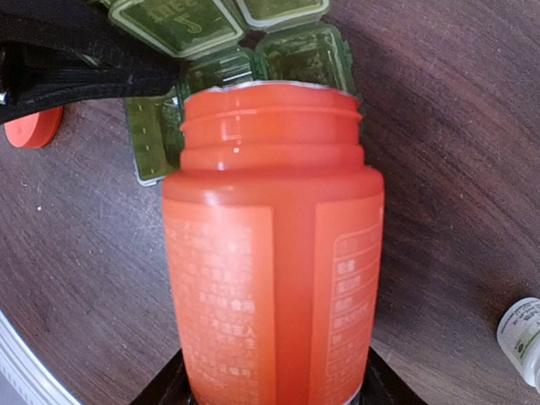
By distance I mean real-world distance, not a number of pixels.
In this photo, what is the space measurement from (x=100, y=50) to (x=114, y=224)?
97 mm

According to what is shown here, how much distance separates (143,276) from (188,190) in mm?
106

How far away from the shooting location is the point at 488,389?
10.4 centimetres

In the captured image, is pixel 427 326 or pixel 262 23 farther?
pixel 427 326

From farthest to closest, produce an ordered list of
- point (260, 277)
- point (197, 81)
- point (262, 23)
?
1. point (197, 81)
2. point (262, 23)
3. point (260, 277)

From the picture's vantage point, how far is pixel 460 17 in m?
0.091

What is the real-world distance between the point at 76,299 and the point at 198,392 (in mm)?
143

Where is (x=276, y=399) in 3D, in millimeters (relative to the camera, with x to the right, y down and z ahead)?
(1, 44, 57)

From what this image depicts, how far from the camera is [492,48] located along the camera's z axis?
8.9 cm

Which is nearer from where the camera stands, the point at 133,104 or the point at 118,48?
the point at 118,48

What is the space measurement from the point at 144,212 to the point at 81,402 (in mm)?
204

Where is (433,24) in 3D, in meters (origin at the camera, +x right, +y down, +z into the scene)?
(0.067, -0.073, 0.094)

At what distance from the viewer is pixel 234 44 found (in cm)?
9.2

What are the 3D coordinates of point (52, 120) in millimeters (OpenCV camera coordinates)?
(-128, -49, 138)

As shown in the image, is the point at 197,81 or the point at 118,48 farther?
the point at 197,81

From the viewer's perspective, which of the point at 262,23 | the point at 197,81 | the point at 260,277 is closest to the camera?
the point at 260,277

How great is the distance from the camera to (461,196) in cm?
10.1

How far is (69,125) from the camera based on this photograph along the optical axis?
144mm

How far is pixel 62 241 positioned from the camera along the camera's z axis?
155 millimetres

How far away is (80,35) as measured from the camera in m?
0.061

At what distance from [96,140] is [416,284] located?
170 mm

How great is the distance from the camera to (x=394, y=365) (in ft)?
0.378

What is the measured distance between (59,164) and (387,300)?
0.627 feet
